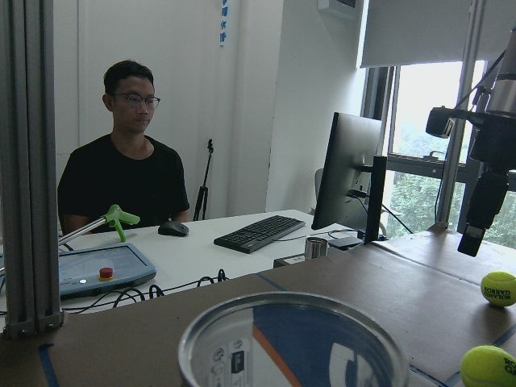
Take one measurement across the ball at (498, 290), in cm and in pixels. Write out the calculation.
Actual size ~ 6.3 cm
Opposite edges: (498, 272), (498, 305)
Size in the image = 305 - 272 = 33 px
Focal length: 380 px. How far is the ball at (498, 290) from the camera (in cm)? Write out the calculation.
Depth = focal length * actual size / size in the image = 380 * 6.3 / 33 = 72.5 cm
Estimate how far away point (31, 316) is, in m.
0.498
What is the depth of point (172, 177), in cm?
145.3
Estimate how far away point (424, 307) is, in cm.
69.2
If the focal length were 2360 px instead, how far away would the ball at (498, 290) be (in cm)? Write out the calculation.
Depth = focal length * actual size / size in the image = 2360 * 6.3 / 33 = 450.5 cm
